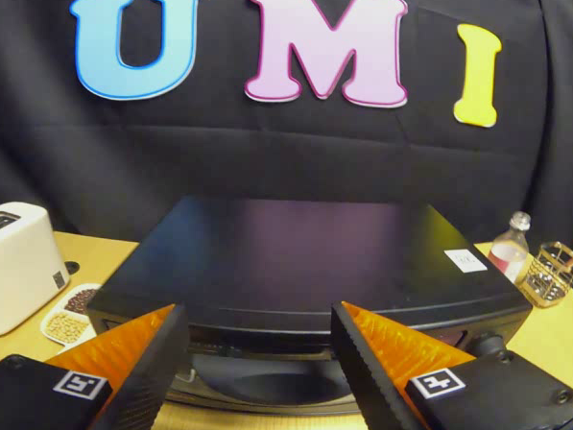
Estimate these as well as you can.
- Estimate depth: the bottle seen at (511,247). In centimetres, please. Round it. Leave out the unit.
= 37
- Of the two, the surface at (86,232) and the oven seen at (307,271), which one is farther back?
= surface at (86,232)
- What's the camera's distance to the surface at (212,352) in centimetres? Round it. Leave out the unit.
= 17
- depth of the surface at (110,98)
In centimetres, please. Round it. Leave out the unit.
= 53
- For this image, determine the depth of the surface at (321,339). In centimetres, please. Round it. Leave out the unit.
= 17
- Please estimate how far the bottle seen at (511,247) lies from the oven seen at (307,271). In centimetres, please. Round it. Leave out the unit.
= 34
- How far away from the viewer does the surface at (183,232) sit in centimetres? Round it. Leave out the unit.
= 27
